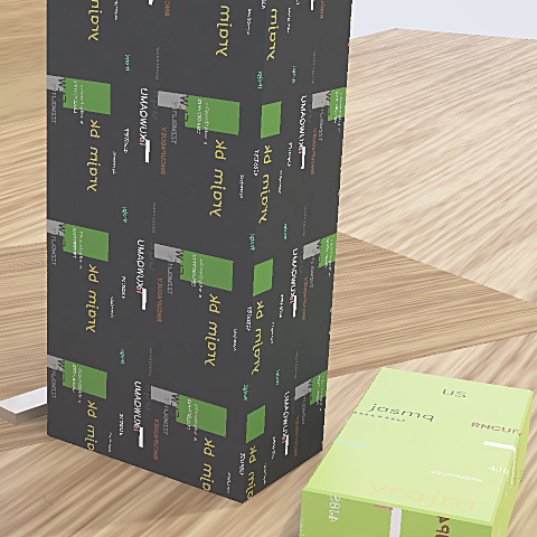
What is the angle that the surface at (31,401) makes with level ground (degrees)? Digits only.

1

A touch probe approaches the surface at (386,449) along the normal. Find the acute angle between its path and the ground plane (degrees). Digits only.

90

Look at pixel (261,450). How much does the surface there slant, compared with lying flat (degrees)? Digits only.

90

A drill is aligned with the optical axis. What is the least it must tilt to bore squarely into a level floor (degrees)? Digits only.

73

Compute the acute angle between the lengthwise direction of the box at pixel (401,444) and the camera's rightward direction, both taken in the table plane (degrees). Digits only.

73

